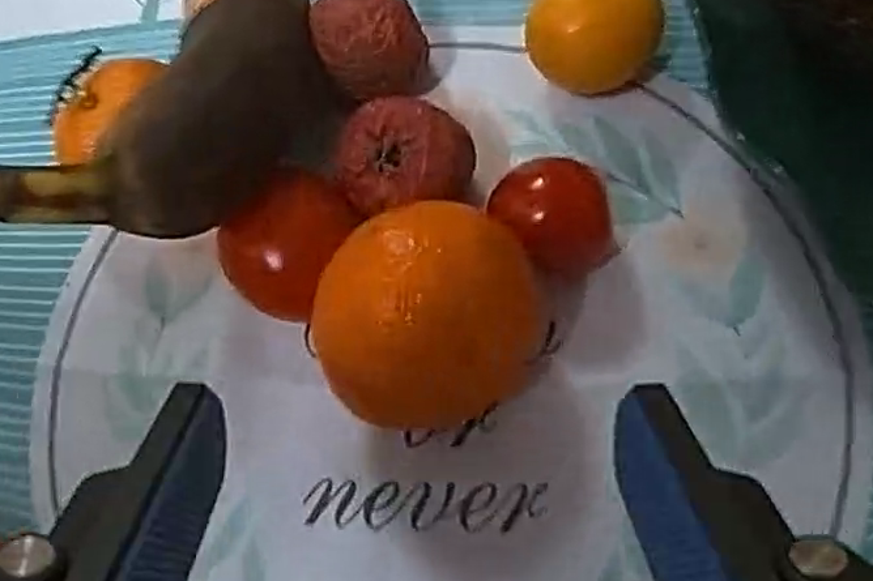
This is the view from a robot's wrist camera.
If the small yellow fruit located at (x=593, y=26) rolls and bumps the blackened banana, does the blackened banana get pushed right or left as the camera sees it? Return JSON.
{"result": "left"}
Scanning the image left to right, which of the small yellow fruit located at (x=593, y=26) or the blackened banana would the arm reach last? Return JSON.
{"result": "the small yellow fruit"}
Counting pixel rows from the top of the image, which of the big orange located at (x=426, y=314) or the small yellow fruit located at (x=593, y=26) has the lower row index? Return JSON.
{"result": "the small yellow fruit"}
